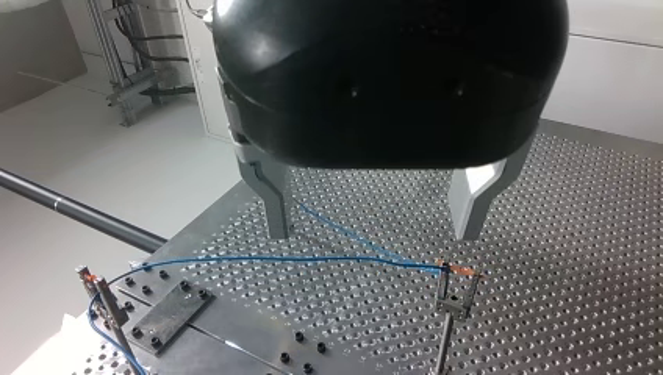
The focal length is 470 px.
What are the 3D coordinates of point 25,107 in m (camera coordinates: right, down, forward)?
(-1.578, -0.463, 2.428)

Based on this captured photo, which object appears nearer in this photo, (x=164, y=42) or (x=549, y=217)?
(x=549, y=217)

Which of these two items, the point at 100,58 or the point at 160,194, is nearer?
the point at 160,194

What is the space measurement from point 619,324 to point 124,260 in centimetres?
150.8

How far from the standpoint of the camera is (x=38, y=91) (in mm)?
2501

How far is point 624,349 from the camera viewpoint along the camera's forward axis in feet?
1.766

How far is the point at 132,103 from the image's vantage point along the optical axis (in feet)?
7.554

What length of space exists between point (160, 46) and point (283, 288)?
6.522ft

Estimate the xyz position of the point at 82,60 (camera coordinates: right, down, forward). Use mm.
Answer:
(-1394, -758, 2627)

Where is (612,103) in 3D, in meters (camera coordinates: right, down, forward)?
(0.740, -0.251, 1.277)

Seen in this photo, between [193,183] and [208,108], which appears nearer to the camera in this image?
[193,183]

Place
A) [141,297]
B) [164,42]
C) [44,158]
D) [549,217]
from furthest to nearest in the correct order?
[164,42]
[44,158]
[549,217]
[141,297]

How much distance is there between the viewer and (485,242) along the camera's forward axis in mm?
675

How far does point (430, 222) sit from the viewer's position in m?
0.710

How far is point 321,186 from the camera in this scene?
30.84 inches

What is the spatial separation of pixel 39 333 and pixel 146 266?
3.418 feet

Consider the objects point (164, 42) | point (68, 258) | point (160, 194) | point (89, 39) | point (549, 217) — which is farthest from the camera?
point (89, 39)

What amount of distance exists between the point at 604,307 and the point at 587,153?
0.363 m

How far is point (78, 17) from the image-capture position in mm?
2427

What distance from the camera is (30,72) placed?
2430 mm

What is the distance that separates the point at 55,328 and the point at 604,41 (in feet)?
5.672

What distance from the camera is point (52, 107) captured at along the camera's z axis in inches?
95.45

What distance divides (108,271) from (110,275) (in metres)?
0.024
